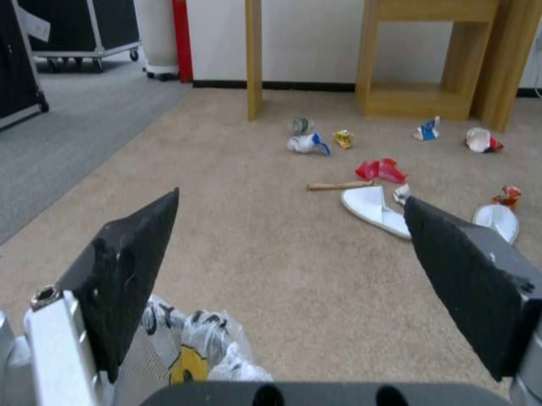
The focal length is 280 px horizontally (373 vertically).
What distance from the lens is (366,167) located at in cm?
103.9

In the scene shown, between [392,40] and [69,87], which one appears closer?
[392,40]

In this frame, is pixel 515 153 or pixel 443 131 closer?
pixel 515 153

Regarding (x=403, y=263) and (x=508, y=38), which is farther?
(x=508, y=38)

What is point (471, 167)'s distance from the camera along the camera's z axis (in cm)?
112.3

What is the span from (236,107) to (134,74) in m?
1.409

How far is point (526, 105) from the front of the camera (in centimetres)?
174.8

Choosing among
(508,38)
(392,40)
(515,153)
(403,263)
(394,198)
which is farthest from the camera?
(392,40)

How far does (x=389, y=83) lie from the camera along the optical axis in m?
1.808

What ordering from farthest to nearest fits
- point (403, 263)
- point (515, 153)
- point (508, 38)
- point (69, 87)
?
point (69, 87)
point (508, 38)
point (515, 153)
point (403, 263)

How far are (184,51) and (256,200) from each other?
5.299 feet

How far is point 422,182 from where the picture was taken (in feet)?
3.393

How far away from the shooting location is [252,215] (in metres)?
0.892

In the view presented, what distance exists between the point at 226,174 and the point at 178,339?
2.803 feet

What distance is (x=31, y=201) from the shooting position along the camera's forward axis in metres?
0.960

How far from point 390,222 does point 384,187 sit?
20.8 centimetres

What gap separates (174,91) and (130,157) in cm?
99.9

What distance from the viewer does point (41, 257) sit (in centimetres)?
75.4

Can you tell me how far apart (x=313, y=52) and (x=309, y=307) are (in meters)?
1.674

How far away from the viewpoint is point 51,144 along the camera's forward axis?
1.343 metres

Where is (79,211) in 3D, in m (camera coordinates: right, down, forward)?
(-0.645, 0.013, 0.918)

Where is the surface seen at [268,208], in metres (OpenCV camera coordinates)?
(-0.012, 0.006, 0.924)

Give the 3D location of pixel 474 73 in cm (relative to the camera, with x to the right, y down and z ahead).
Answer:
(110.3, -54.2, 150.0)
